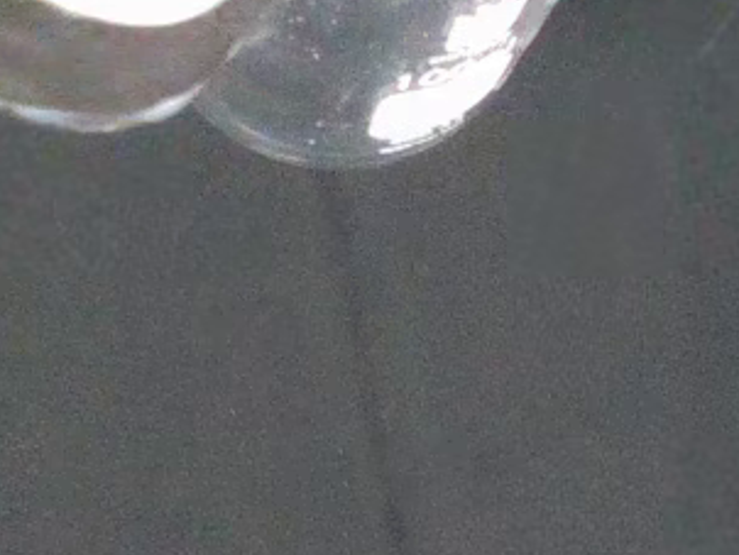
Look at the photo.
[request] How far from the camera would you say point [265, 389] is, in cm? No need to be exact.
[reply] 37 centimetres
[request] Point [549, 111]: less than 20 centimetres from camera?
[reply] Nope
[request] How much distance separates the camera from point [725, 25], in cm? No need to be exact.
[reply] 44 centimetres
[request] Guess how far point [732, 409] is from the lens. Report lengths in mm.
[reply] 399 millimetres
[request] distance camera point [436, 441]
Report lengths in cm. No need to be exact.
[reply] 37 centimetres
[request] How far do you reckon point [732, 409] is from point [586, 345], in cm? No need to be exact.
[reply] 4 centimetres
